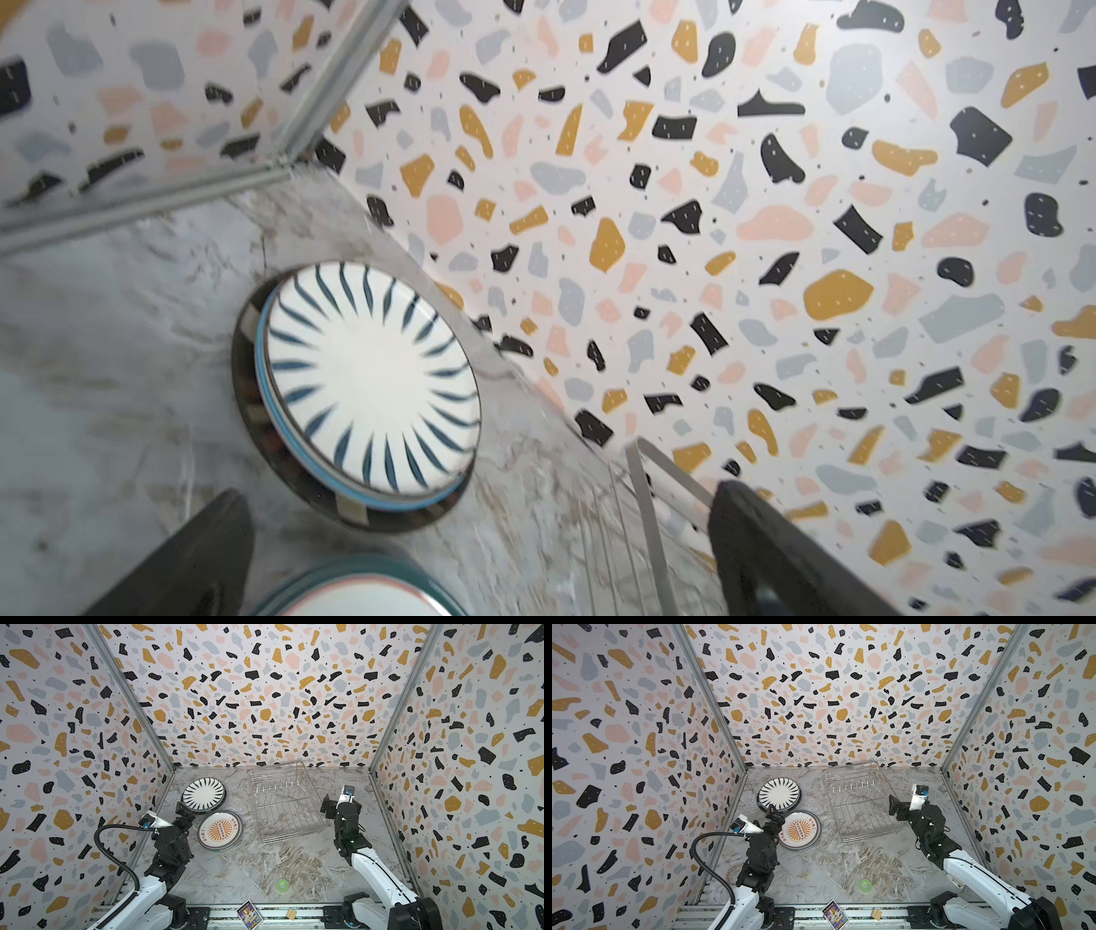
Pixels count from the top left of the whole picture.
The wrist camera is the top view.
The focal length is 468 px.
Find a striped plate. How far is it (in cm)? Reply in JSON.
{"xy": [370, 383], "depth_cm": 38.0}
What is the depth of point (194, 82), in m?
0.41
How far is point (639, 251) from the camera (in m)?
0.57
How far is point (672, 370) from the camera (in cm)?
59.9
